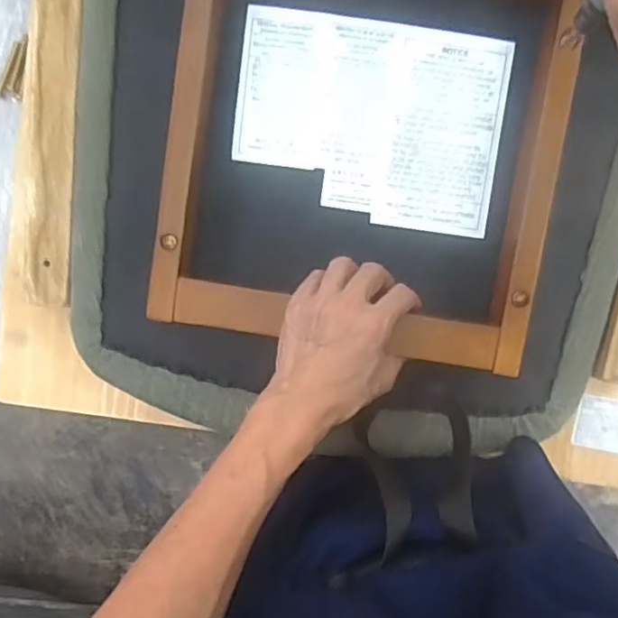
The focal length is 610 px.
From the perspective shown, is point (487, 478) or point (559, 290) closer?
point (487, 478)

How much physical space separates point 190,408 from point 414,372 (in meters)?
0.192

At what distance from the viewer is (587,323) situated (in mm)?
513

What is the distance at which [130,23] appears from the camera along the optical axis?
1.651ft

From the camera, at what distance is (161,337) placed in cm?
51.5

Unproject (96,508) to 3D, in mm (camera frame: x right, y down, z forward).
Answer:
(-469, 446, 1369)

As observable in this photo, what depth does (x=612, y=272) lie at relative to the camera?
1.661 ft

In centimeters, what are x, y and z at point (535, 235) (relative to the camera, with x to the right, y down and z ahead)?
(17.1, -5.4, 45.4)

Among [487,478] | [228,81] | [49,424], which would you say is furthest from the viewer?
[49,424]

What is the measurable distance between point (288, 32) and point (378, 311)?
9.24 inches

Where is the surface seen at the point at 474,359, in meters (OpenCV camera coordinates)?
(0.128, 0.040, 0.466)

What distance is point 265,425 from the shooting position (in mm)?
410

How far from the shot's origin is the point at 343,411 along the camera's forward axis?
0.440 metres

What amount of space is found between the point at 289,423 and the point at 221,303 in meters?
0.114

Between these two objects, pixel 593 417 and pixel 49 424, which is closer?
pixel 593 417

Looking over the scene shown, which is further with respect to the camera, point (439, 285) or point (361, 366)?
point (439, 285)

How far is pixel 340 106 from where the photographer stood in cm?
49.3

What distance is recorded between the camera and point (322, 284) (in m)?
0.455

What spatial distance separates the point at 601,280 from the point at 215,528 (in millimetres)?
370

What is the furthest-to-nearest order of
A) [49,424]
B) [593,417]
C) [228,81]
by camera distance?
[49,424]
[593,417]
[228,81]

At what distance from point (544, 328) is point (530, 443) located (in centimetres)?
9.8

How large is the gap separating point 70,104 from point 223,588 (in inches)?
15.49

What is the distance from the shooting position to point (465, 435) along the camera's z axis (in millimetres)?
444
